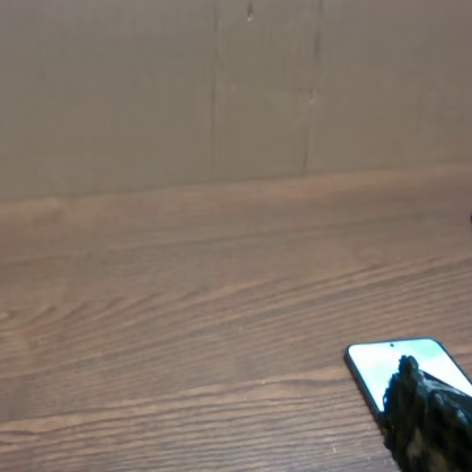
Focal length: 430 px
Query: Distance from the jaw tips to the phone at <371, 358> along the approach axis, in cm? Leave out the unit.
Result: 17.5
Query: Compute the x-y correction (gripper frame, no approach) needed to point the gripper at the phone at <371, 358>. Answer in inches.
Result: 5.3 right, 5.9 down
